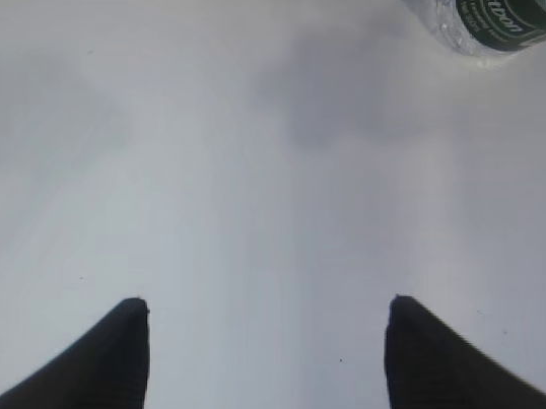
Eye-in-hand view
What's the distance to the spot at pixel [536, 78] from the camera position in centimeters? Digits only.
29
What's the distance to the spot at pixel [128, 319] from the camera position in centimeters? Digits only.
10
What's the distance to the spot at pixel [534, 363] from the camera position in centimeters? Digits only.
31
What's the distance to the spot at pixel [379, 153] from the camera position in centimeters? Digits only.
28
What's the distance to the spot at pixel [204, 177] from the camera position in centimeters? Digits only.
27
